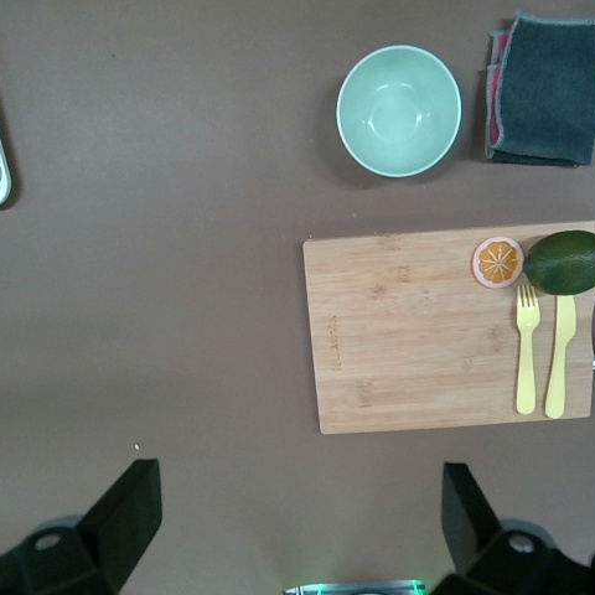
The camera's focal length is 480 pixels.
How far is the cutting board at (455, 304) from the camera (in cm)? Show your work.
Real span ≈ 23.8 cm
Endpoints: (451, 231), (463, 425)
Apparent span = sqrt((463 - 451)^2 + (425 - 231)^2) = 194 px
Depth = focal length * real span / apparent span = 480 * 23.8 / 194 = 58.9 cm
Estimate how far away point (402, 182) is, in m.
0.529
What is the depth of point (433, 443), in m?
0.603
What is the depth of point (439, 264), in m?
0.536
